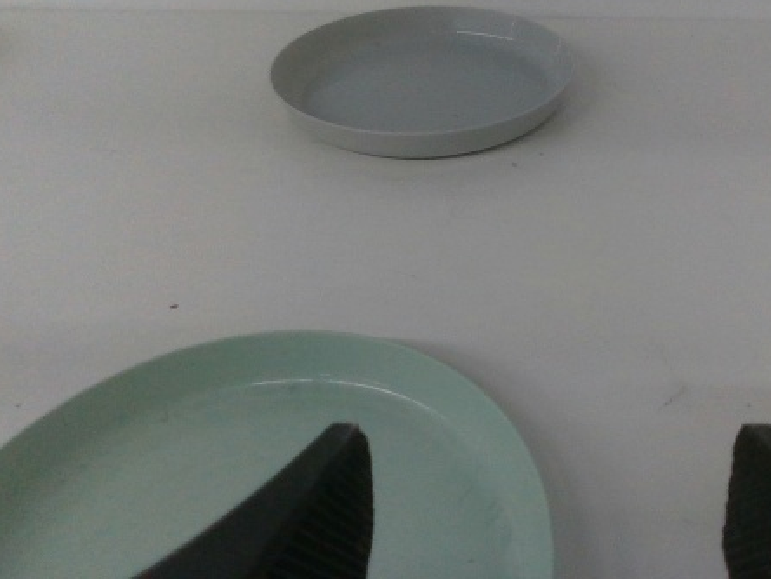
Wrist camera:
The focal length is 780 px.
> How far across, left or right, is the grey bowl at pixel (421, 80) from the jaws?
6.7 centimetres to the left
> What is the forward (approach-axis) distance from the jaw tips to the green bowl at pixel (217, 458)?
13.1 centimetres
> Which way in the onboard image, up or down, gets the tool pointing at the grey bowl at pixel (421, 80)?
Up
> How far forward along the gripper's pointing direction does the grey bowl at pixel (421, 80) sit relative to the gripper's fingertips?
42.7 centimetres
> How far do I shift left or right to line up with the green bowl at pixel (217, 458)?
10.7 centimetres to the left
